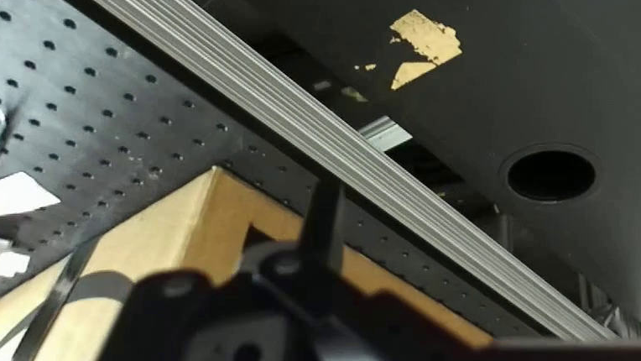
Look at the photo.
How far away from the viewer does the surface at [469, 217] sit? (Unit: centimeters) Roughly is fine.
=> 60
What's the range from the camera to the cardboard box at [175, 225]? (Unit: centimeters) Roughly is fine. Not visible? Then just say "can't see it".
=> 42
